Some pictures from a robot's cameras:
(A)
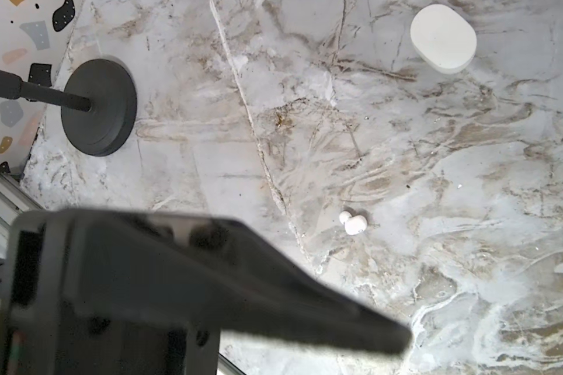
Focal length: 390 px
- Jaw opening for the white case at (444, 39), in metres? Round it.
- around 0.06 meters
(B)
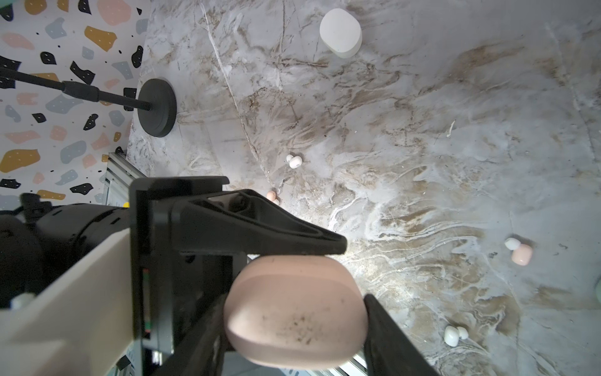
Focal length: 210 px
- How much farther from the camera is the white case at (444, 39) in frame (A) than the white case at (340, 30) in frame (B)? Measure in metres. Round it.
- 0.06 meters
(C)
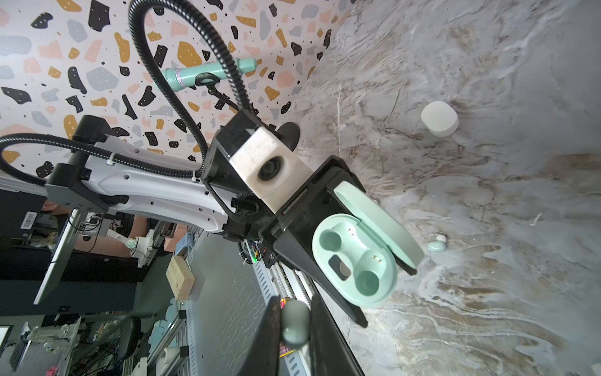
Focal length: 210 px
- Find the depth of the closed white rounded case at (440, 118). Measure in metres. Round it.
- around 0.34 meters
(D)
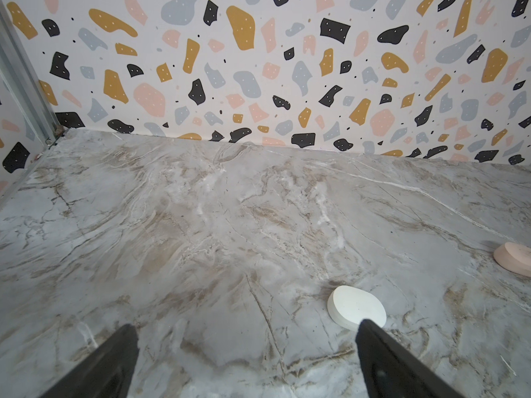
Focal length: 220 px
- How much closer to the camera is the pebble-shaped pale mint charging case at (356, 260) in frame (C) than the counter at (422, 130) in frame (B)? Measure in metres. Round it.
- 0.13 meters
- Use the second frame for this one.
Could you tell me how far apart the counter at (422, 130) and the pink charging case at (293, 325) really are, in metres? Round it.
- around 0.27 meters
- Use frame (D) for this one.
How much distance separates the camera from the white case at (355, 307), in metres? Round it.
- around 0.25 meters
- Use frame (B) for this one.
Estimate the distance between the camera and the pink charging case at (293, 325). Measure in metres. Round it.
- around 0.08 meters
